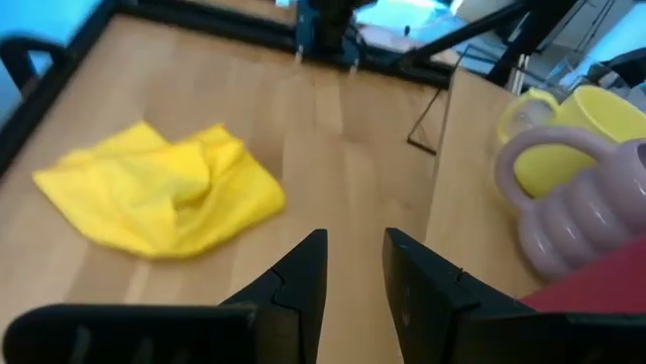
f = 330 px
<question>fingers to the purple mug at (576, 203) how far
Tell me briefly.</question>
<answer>20.8 centimeters, roughly.</answer>
